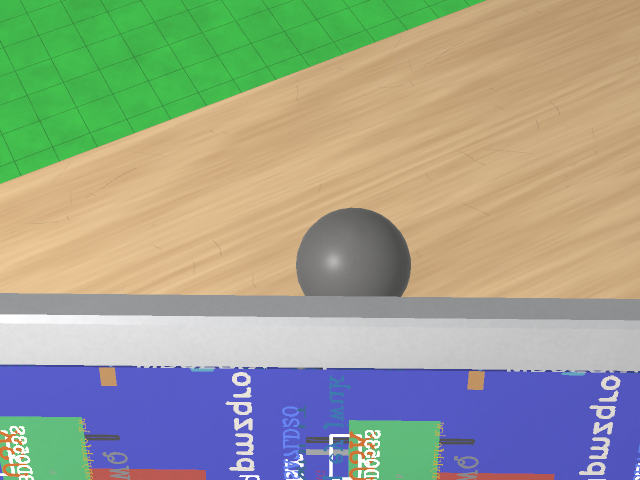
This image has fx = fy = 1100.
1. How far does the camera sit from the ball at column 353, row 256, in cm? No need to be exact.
36
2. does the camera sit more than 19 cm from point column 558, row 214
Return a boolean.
true
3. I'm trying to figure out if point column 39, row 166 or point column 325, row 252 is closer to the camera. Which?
point column 325, row 252
